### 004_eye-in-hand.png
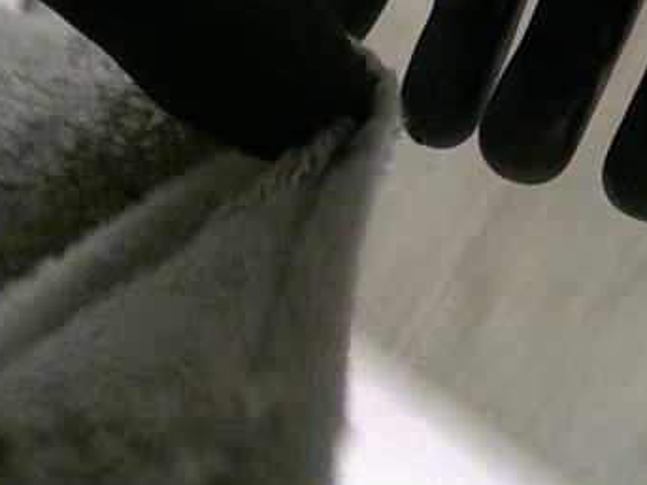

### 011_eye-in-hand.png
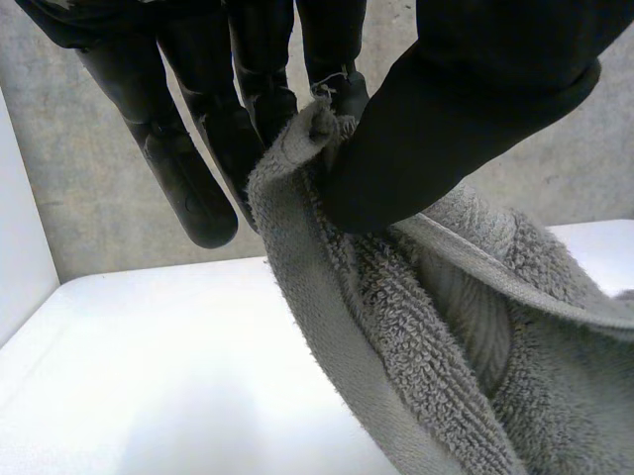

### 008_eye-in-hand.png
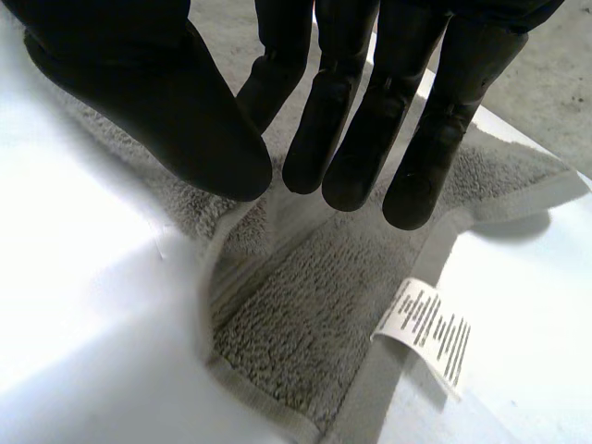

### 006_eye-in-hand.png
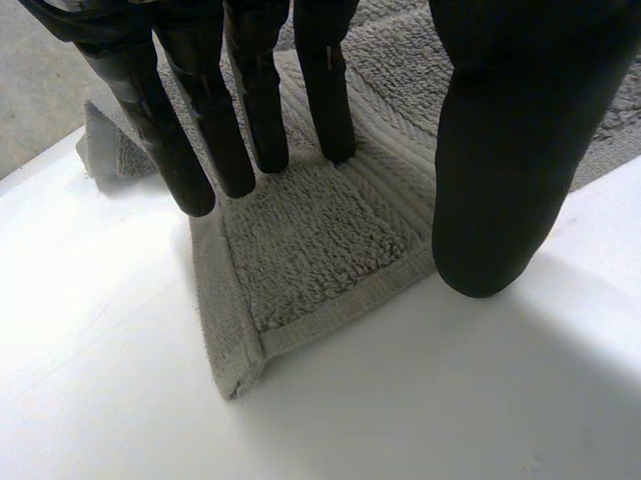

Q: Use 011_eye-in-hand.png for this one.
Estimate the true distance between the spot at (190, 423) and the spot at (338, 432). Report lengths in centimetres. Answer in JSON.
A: {"result_cm": 14.2}
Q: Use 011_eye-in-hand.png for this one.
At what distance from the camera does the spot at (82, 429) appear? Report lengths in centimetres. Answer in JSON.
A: {"result_cm": 36.6}
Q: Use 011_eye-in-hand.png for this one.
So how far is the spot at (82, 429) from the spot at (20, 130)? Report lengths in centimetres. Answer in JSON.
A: {"result_cm": 49.4}
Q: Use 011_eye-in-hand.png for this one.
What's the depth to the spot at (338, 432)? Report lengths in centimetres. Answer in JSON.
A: {"result_cm": 35.3}
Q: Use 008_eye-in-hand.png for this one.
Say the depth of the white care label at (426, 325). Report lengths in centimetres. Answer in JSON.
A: {"result_cm": 16.1}
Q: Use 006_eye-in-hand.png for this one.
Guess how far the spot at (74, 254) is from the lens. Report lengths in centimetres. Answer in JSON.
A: {"result_cm": 23.8}
